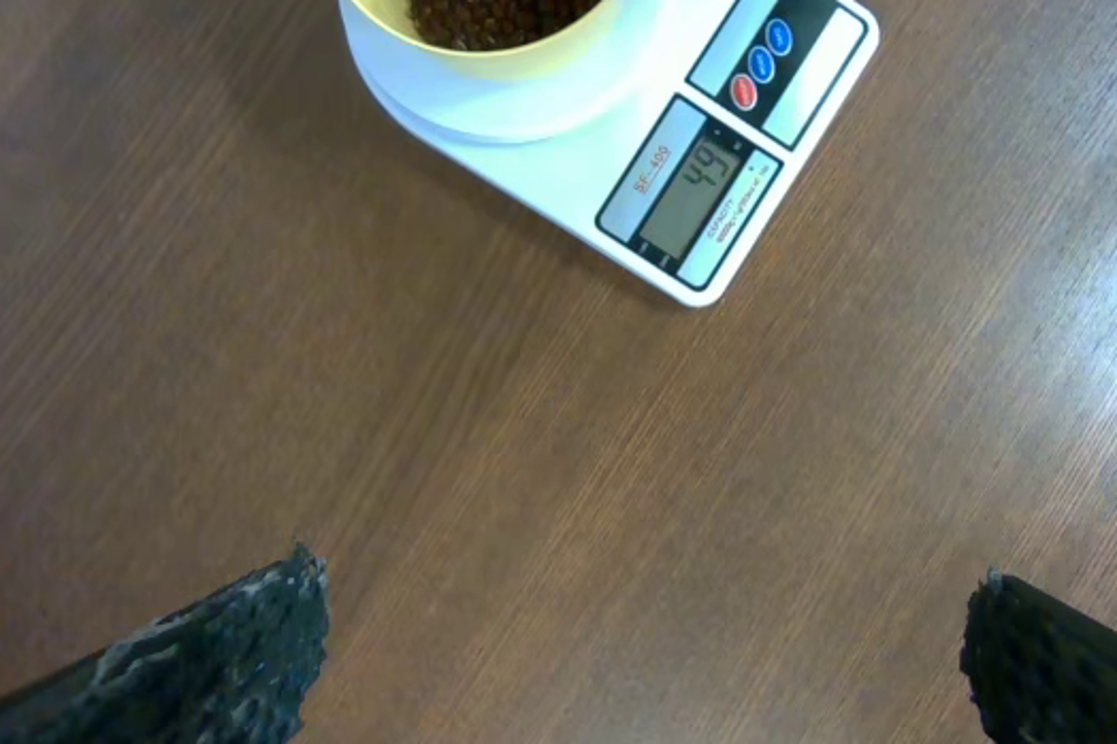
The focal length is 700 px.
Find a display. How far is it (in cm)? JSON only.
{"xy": [710, 167], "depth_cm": 29.5}
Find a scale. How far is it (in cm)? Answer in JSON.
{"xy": [649, 146], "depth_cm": 29.3}
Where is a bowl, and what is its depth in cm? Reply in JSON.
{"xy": [540, 58], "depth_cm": 24.9}
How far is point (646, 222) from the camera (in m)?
0.29
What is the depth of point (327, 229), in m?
0.32
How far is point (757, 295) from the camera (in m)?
0.31
